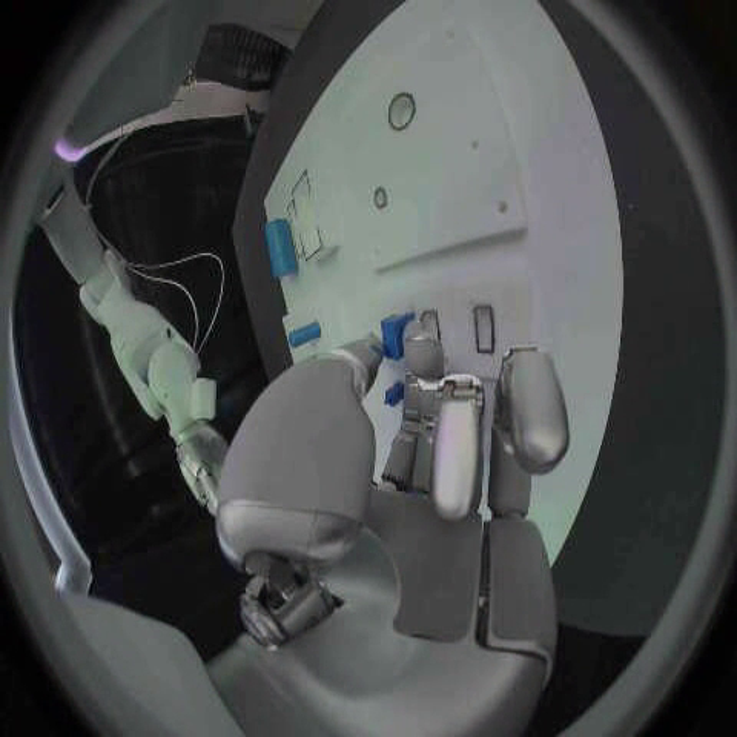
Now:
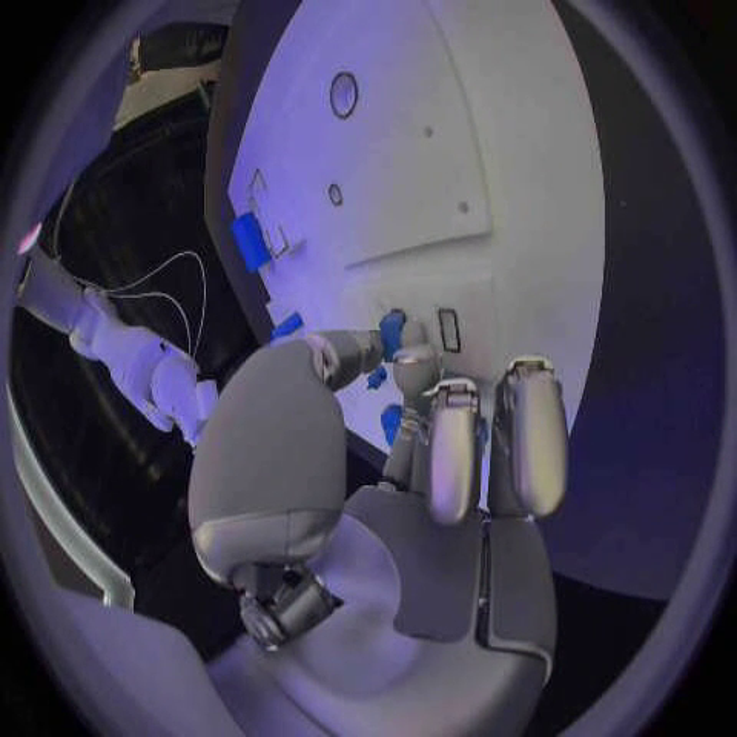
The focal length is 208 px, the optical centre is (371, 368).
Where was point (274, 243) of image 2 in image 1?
[306, 245]
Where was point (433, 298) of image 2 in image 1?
[469, 296]
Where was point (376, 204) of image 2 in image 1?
[421, 205]
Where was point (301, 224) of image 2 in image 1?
[339, 227]
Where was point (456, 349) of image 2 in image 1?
[490, 349]
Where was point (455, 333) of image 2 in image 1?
[490, 333]
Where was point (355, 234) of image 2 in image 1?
[395, 234]
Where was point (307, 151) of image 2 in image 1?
[359, 156]
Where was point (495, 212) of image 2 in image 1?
[528, 215]
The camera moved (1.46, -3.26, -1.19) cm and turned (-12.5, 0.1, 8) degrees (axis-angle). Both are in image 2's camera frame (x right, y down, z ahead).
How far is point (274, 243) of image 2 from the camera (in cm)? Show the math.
In image 1: (306, 245)
Lens distortion: too large to triangulate
Depth ≈ 17.7 cm
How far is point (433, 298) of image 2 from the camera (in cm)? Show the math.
In image 1: (469, 296)
Lens distortion: too large to triangulate
Depth ≈ 11.1 cm
